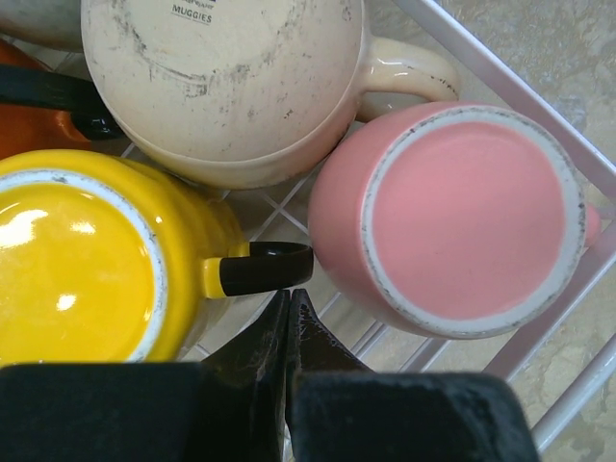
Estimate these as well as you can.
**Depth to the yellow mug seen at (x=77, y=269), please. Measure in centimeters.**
Seen from the camera, the yellow mug seen at (x=77, y=269) lies at a depth of 11.0cm.

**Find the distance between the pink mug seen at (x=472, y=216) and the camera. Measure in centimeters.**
Relative to the camera, the pink mug seen at (x=472, y=216) sits at a depth of 9.1cm.

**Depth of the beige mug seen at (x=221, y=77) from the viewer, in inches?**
The beige mug seen at (x=221, y=77) appears at a camera distance of 4.0in.

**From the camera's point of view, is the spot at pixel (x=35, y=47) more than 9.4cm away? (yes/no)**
Yes.

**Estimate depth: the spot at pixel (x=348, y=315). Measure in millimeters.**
The range from the camera to the spot at pixel (x=348, y=315) is 242mm.

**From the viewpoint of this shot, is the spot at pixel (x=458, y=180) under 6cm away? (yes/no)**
No.

